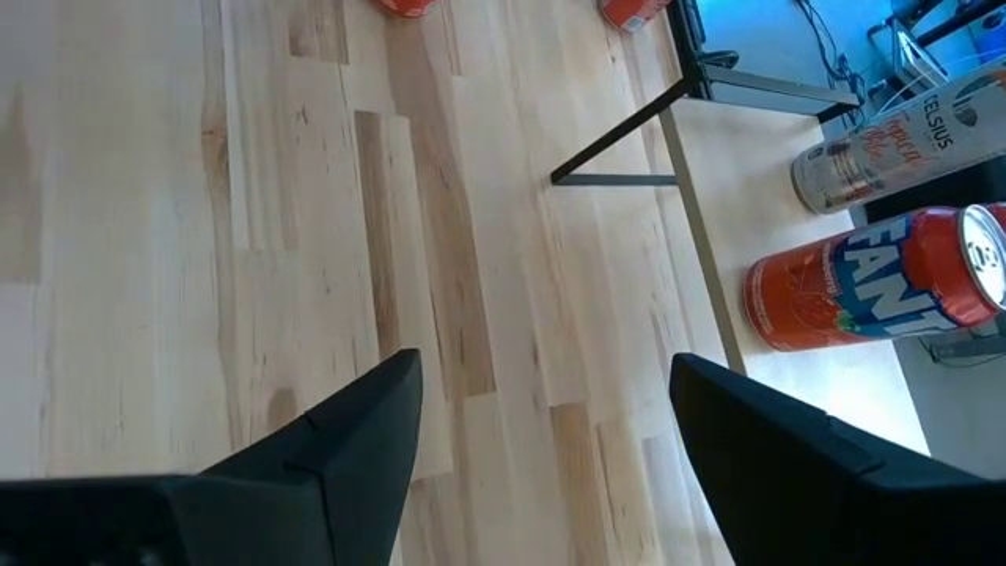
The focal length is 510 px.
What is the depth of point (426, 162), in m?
0.42
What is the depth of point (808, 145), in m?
0.44
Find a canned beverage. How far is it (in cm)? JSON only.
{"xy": [903, 277], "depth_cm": 25.1}
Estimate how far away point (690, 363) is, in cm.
9.8
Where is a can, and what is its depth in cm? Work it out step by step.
Location: (923, 140)
Endpoints: (893, 109), (927, 180)
Span in the image = √((927 - 893)² + (180 - 109)²) = 79 px
True span ≈ 5.4 cm
Depth = focal length · true span / span in the image = 510 · 5.4 / 79 = 34.9 cm
